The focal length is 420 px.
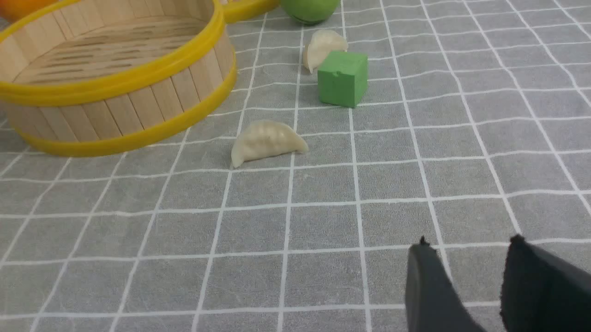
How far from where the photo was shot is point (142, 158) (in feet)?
1.15

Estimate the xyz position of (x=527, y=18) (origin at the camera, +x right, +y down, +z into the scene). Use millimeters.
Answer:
(243, -170, 457)

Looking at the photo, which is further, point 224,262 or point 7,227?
point 7,227

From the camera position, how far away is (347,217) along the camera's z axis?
28.1cm

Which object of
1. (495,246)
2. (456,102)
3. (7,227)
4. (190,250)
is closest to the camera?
(495,246)

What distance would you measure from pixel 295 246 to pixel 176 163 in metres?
0.14

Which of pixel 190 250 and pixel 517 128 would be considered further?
pixel 517 128

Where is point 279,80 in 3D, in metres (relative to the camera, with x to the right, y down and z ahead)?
(-0.025, -0.093, 0.416)

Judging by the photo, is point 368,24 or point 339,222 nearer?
point 339,222

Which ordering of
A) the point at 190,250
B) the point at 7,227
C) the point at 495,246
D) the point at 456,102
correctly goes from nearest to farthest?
1. the point at 495,246
2. the point at 190,250
3. the point at 7,227
4. the point at 456,102

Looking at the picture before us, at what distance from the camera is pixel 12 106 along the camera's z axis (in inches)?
13.34

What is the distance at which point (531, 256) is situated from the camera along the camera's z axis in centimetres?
9.8

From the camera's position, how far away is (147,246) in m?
0.28

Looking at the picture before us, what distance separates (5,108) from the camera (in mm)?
348

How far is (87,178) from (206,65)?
136mm

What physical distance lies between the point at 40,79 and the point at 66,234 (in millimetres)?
206

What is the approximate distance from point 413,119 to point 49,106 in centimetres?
28.9

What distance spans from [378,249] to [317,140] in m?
0.12

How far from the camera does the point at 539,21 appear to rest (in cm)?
44.9

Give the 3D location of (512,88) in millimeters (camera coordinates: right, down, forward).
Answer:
(181, -74, 366)

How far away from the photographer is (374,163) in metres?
0.32

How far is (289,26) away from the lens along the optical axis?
502 mm

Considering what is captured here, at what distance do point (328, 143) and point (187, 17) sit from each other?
26.1 centimetres
